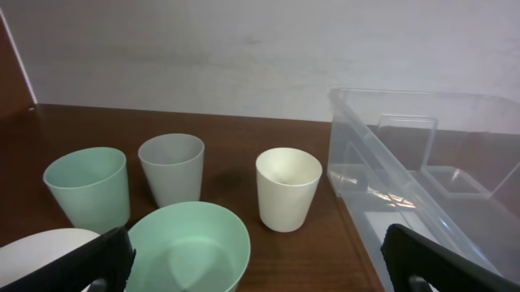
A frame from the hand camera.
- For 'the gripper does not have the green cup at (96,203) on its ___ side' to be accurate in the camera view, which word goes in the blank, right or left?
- Right.
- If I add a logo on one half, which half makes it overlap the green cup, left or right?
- Left.
